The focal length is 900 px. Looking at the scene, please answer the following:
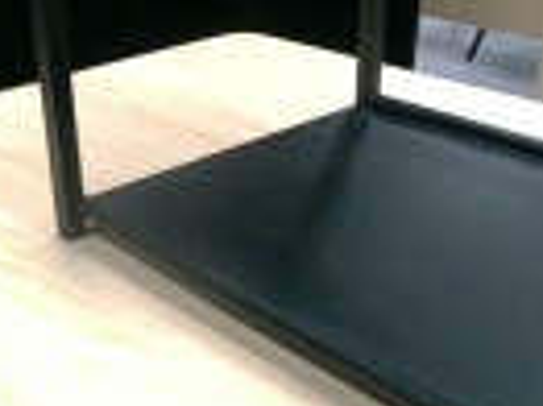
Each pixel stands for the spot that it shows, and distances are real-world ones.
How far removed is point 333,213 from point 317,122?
10.4 centimetres

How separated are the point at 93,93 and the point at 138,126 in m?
0.064

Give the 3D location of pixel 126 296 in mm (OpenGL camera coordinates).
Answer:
(-55, -35, -333)

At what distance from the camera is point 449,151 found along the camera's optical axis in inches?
17.23

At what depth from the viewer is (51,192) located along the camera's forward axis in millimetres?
416

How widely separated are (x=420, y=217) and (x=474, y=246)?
28 millimetres

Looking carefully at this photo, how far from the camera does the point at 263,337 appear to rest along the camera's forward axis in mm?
312

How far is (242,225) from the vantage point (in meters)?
0.366

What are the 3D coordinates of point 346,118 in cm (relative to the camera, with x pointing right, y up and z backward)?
(3.7, 4.5, -47.9)

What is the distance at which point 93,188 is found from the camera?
0.420 metres

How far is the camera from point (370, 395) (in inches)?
11.14

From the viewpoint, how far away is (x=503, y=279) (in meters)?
0.333

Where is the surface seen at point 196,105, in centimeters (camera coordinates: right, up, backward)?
(-4.5, 5.7, -52.9)

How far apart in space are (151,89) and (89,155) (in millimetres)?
109

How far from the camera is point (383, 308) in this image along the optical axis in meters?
0.313

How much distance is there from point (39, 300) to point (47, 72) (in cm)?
9.2

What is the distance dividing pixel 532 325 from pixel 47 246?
0.189 metres

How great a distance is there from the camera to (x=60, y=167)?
1.215 ft
